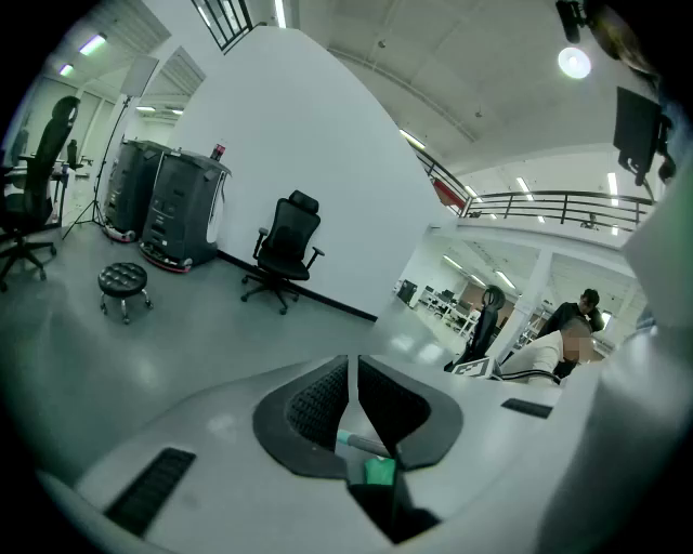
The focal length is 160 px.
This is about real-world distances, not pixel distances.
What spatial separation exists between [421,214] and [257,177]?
210.6 cm

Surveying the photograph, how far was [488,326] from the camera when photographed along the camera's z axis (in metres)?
0.84

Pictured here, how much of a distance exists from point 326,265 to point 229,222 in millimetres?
1325

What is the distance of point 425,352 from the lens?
7.746 feet

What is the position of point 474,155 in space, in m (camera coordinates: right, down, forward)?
(3.909, -3.807, 3.640)

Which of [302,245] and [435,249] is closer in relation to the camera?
[302,245]

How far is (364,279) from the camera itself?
7.234ft

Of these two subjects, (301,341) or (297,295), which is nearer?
(301,341)

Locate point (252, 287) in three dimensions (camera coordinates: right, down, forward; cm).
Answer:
(-107.4, 11.8, 165.8)

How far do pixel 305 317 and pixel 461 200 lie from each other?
15.302 feet

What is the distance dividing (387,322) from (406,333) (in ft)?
1.40

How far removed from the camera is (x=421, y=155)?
3.18 m

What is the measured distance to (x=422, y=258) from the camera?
510.7 cm

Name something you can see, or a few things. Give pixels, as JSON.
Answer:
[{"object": "balcony railing", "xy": [563, 205]}]

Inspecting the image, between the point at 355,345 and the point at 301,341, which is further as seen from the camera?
the point at 355,345

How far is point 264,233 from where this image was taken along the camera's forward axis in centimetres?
128.7

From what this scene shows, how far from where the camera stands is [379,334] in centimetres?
217.9

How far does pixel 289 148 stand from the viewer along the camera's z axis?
58.98 inches
